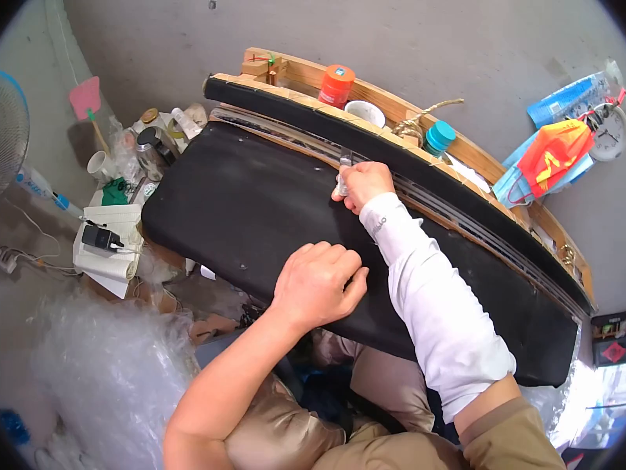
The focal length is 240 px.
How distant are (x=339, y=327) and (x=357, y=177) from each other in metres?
0.22

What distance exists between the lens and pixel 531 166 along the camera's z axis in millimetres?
256

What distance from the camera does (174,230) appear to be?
1.009 feet

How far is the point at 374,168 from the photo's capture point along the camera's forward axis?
29.4 centimetres

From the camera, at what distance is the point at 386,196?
0.27 meters

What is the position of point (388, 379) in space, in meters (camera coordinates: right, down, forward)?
(0.168, 0.324, 0.450)

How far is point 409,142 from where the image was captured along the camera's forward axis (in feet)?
1.02

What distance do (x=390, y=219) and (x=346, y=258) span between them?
0.07m

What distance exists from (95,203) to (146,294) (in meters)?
0.48

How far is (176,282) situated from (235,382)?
0.84 metres

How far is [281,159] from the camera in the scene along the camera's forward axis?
36.8cm

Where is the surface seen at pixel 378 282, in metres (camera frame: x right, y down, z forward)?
(0.090, 0.066, 0.319)

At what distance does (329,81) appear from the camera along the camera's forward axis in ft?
1.08

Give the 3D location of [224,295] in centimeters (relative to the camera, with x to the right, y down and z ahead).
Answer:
(-37.5, 25.6, 95.1)

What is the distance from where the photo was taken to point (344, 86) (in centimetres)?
33.3

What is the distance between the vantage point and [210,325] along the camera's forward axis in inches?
35.29

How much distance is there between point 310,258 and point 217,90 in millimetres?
302

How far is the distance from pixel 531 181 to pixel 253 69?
0.48m
